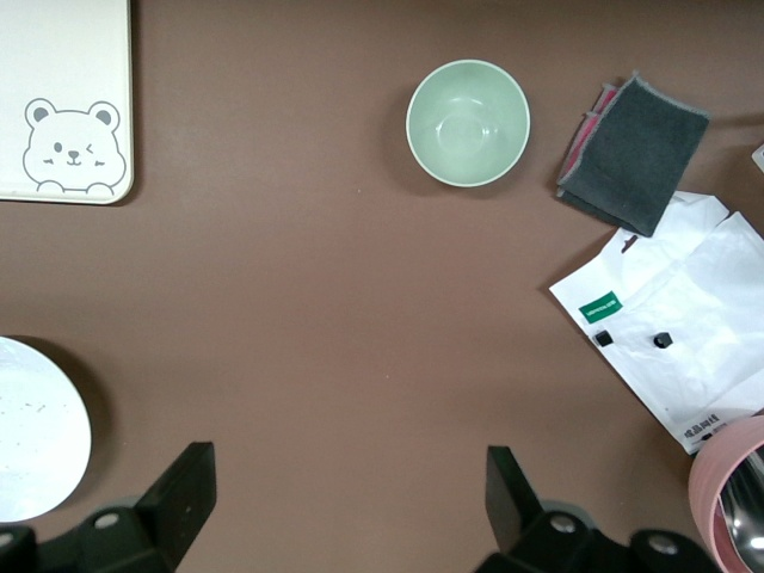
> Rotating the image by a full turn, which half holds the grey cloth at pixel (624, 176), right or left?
right
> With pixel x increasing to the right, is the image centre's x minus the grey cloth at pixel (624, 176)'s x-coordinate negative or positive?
negative
